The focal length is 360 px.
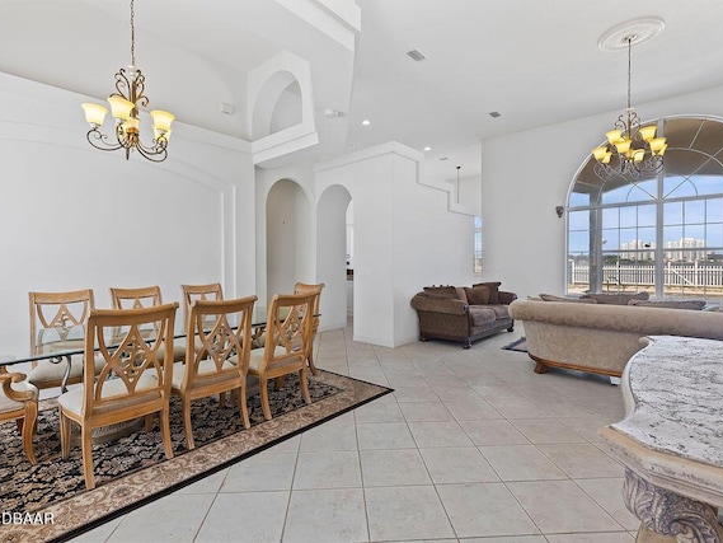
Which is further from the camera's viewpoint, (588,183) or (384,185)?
(588,183)

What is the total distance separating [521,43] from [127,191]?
4775 mm

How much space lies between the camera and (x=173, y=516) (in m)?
1.72

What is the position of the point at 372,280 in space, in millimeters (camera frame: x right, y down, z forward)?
(160, 131, 5314)

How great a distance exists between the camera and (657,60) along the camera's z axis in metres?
4.55

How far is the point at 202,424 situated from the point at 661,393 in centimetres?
279

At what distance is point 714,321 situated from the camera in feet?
9.46

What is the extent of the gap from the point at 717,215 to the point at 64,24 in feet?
28.4

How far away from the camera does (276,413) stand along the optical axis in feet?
9.50

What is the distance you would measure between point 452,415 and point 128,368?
7.65 ft

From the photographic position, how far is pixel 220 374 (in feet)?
8.21

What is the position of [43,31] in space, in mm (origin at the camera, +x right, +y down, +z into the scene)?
(-3035, -2292, 3335)

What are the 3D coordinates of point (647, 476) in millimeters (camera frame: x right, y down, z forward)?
(495, 355, 633)

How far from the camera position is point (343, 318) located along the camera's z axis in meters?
6.60

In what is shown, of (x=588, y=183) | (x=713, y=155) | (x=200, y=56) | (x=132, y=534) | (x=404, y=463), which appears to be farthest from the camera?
(x=588, y=183)

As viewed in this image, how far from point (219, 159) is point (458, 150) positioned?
222 inches

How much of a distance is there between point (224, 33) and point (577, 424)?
5265 mm

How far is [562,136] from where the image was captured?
6560 millimetres

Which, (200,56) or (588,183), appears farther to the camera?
(588,183)

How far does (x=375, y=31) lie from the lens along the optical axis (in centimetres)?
388

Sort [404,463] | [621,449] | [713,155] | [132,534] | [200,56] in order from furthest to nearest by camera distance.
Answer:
[713,155]
[200,56]
[404,463]
[132,534]
[621,449]

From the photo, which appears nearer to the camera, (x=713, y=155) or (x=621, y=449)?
(x=621, y=449)

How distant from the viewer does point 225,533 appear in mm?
1622
